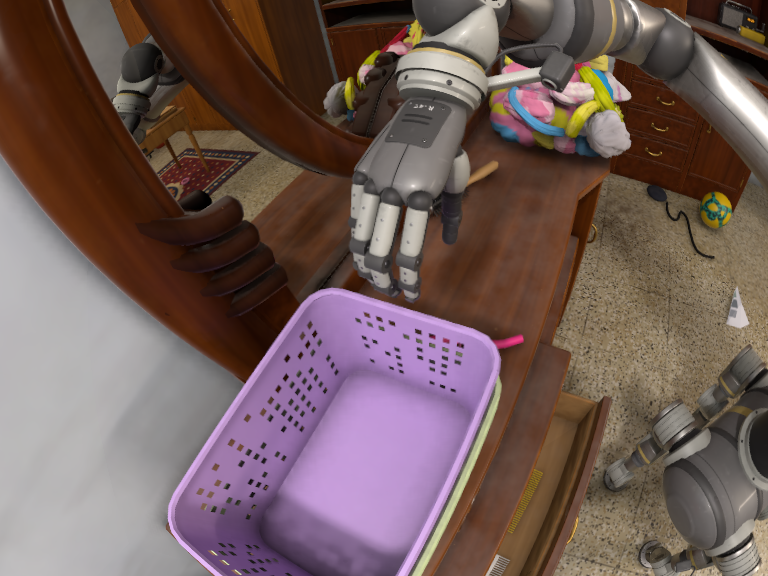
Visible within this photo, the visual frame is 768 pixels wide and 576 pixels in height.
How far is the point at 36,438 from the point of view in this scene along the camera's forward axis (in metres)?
0.27

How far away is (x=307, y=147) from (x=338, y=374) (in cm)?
28.8

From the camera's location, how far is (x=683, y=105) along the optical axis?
4.646 ft

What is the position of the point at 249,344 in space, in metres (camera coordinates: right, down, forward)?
(-0.171, 0.072, 0.457)

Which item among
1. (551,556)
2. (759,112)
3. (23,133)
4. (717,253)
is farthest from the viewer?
(717,253)

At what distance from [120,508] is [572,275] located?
1.35m

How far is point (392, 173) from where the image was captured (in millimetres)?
221

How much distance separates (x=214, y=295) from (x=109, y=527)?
0.40 metres

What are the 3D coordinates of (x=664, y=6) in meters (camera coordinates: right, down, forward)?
(1.369, -1.374, 1.108)

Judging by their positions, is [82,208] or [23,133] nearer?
[23,133]

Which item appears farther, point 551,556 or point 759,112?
point 551,556

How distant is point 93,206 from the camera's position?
238 millimetres

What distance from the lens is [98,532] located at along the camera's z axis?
0.35m

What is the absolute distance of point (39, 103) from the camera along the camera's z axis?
0.549ft

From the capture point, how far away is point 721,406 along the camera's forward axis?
0.72 metres

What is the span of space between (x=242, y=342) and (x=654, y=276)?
1.79 metres

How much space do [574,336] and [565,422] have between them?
0.72 metres

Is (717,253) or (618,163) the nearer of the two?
(717,253)

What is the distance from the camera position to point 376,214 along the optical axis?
238 mm

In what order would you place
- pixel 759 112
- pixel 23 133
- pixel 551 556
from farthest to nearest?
pixel 551 556, pixel 759 112, pixel 23 133

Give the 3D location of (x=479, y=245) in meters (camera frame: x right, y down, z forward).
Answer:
(0.186, -0.083, 0.717)

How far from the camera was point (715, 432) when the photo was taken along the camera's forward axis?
1.870 feet

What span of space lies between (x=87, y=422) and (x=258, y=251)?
30.5 cm
